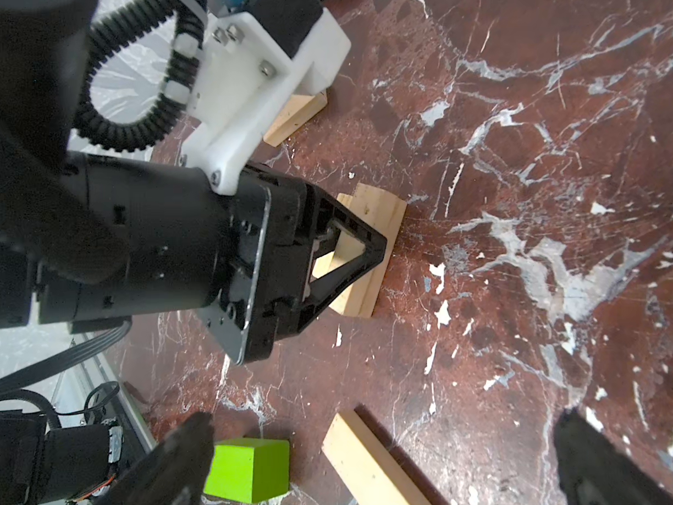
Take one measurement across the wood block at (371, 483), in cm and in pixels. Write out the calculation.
True size ≈ 2.9 cm
Opposite edges: (354, 497), (396, 463)
Size in pixels = sqrt((396 - 354)^2 + (497 - 463)^2) = 54 px
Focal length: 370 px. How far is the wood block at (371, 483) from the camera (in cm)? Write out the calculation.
Depth = focal length * true size / size in pixels = 370 * 2.9 / 54 = 19.9 cm
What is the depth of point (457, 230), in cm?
22.0
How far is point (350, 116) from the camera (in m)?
0.31
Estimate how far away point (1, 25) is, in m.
0.06
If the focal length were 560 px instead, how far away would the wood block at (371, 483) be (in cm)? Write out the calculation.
Depth = focal length * true size / size in pixels = 560 * 2.9 / 54 = 30.1 cm
